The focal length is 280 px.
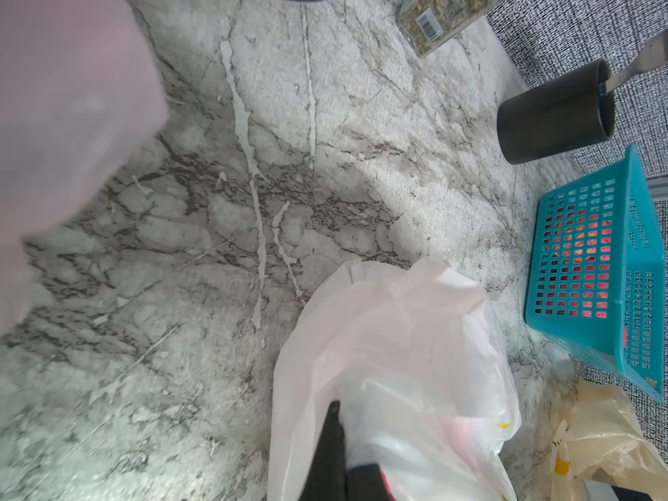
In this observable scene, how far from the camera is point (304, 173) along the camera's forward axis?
18.7cm

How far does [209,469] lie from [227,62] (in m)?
0.21

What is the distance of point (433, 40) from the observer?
0.786 ft

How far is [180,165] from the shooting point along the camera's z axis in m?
0.15

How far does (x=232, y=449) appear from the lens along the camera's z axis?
0.15 metres

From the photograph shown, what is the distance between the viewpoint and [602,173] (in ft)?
1.14

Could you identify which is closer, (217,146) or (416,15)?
(217,146)

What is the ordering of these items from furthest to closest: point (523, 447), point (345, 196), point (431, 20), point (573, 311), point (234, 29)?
point (523, 447), point (573, 311), point (431, 20), point (345, 196), point (234, 29)

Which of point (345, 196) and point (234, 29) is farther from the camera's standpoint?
point (345, 196)

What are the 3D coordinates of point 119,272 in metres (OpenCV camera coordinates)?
(-0.098, 0.009, 0.130)

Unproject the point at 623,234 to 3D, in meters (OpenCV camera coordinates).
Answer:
(0.313, -0.017, 0.296)

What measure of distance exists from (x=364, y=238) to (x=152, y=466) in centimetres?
17.4

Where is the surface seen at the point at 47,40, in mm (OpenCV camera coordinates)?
(-118, -81, 119)

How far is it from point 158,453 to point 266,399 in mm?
55

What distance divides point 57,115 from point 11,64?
2.0 centimetres

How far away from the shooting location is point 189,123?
0.15 m

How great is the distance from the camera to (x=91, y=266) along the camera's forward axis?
125mm

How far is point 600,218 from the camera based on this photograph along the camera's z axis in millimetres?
330

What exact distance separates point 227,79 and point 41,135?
0.09 meters

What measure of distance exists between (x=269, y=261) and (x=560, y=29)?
1.552ft

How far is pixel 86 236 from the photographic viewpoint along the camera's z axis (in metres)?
0.12

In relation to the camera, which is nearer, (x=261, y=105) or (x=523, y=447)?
(x=261, y=105)

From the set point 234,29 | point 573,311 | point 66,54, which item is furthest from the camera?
point 573,311
